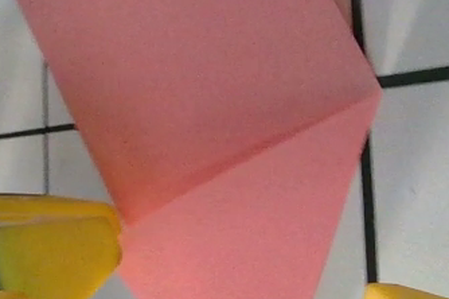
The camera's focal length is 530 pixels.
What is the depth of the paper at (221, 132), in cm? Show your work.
Real span ≈ 9.4 cm
Opposite edges: (112, 193), (362, 56)
Span in pixels = √((362 - 112)² + (193 - 56)²) = 285 px
Depth = focal length · real span / span in pixels = 530 · 9.4 / 285 = 17.5 cm
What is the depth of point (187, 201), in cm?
17.5
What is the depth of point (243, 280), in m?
0.17
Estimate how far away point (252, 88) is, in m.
0.17
